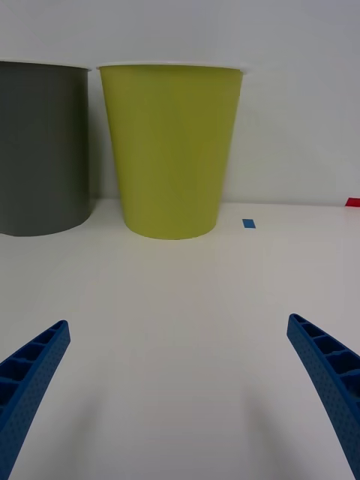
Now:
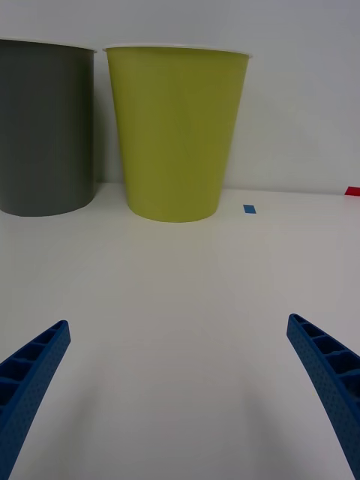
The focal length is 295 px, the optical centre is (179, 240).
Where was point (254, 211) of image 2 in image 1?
[253, 226]
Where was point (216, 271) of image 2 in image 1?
[215, 291]
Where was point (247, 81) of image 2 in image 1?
[243, 95]
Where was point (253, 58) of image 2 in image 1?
[247, 75]
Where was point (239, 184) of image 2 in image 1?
[237, 198]
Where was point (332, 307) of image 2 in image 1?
[337, 326]
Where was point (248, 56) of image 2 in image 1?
[243, 73]
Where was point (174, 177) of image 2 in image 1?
[171, 193]
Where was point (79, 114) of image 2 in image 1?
[74, 132]
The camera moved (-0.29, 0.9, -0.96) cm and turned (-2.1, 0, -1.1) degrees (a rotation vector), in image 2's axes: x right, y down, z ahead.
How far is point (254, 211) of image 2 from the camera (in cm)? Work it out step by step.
Match in image 1: (253, 226)
Lens distortion: small
Without the rotation = (253, 226) rotated by (2.1, 0, 1.1) degrees = (254, 217)
Disparity in y = 217 - 211 = 6 px, too small to triangulate
Estimated depth ≈ 51.0 cm
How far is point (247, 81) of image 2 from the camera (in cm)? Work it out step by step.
Match in image 1: (243, 95)
Lens distortion: small
Without the rotation = (243, 95) rotated by (2.1, 0, 1.1) degrees = (247, 83)
Disparity in y = 83 - 81 = 2 px, too small to triangulate
Estimated depth ≈ 50.7 cm
